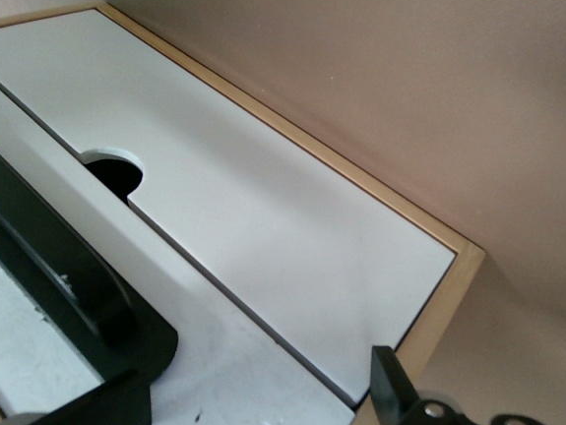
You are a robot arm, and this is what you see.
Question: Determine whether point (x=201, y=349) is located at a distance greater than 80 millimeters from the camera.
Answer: Yes

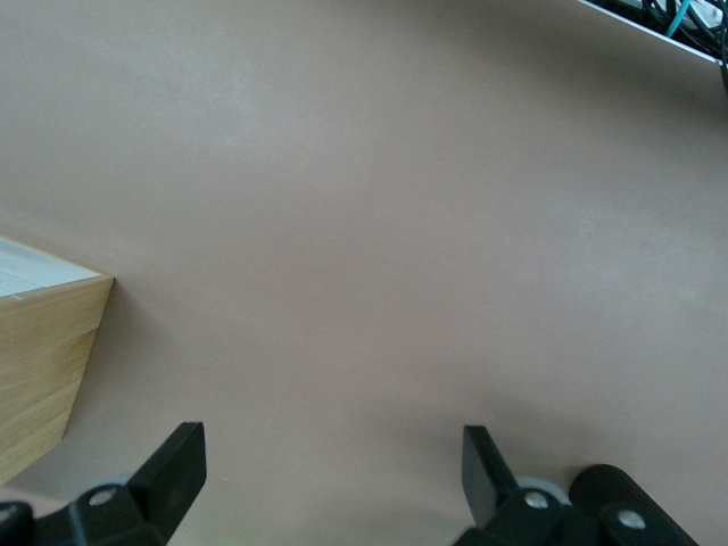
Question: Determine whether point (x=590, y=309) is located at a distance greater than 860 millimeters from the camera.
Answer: No

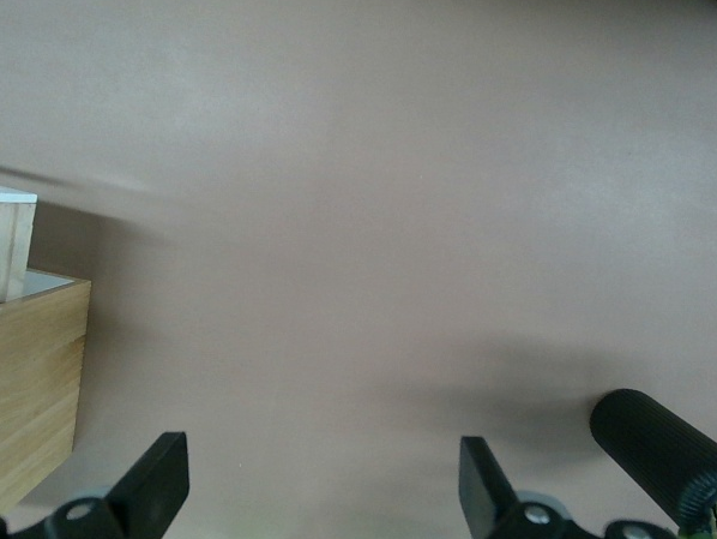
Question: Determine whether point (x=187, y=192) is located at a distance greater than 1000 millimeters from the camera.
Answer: No

